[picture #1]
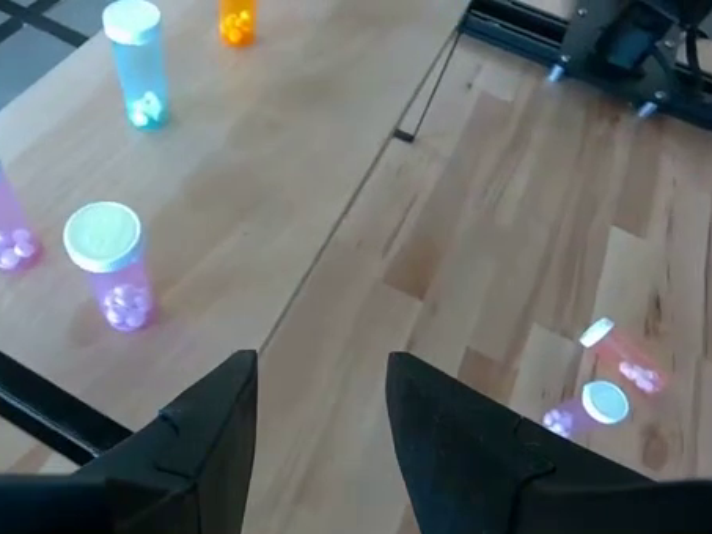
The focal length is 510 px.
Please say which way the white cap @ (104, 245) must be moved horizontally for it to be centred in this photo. Right
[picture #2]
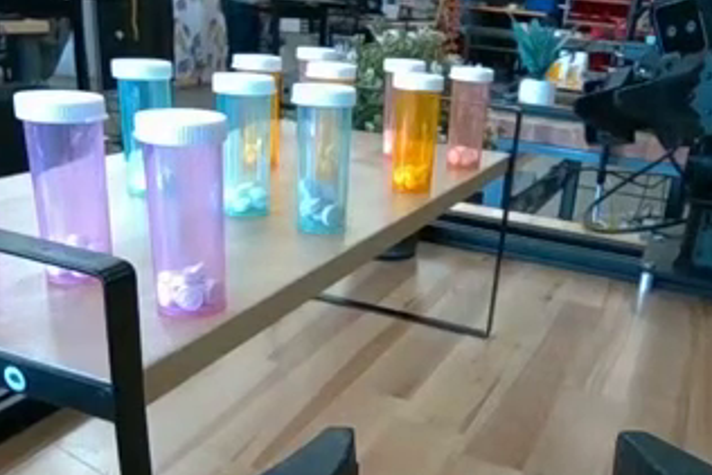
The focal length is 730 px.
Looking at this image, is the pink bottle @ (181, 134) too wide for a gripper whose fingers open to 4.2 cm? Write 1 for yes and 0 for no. 0
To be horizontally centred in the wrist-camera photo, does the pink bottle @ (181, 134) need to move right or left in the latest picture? Right
